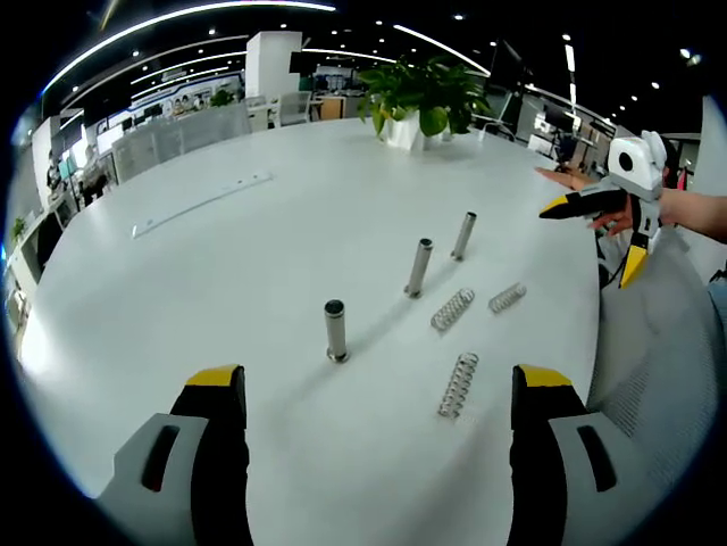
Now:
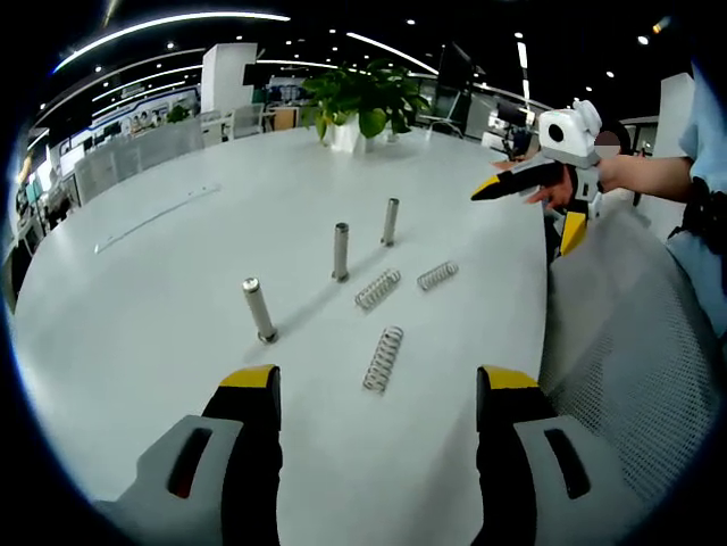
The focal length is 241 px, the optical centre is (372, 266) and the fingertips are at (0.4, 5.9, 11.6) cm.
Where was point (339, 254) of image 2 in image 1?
[418, 269]
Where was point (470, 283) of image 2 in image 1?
[536, 307]
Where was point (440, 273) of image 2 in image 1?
[510, 295]
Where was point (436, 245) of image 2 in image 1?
[503, 262]
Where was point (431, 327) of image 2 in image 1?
[501, 352]
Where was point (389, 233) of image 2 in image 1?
[460, 247]
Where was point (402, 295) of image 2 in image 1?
[474, 316]
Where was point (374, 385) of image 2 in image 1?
[449, 413]
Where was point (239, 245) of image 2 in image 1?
[297, 244]
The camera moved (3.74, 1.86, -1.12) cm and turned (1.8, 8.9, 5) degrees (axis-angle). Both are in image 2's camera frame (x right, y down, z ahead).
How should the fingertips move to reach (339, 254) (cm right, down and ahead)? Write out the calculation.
In image 1: (418, 269)
Lens distortion: small
Corrected for the turn = (418, 269) rotated by (-1.8, -8.9, -5) degrees = (380, 274)
Parallax in x = 380 − 339 = 41 px
Pixels from centre = 380 − 372 = 8 px
Depth = (focal length × move right − pixels from centre × move ahead) / parallax = (241 × 3.74 − 8 × (-1.12)) / 41 = (901.34 − (-8.96)) / 41 = 910.3 / 41 = 22.2 cm
Right of the camera = (x − centre x) × depth / focal length = (339 − 372) × 22.2 / 241 = -3.0 cm
Down from the camera = (y − centre y) × depth / focal length = (254 − 266) × 22.2 / 241 = -1.1 cm
Offset = (right, down, depth) − fingertips = (-3.0, -1.1, 22.2) − (0.4, 5.9, 11.6) = (-3.4, -7.0, 10.6) cm
Would closing now pinch that exact spot? no
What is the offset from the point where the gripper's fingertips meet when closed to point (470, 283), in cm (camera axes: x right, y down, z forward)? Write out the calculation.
In image 1: (536, 307)
Lens distortion: too large to triangulate
Depth ≈ 25.2 cm
Right of the camera ≈ 10.9 cm
Down from the camera ≈ 2.0 cm
Offset = (right, down, depth) − fingertips = (10.9, 2.0, 25.2) − (0.4, 5.9, 11.6) = (10.5, -3.9, 13.6) cm
Would closing now pinch that exact spot? no
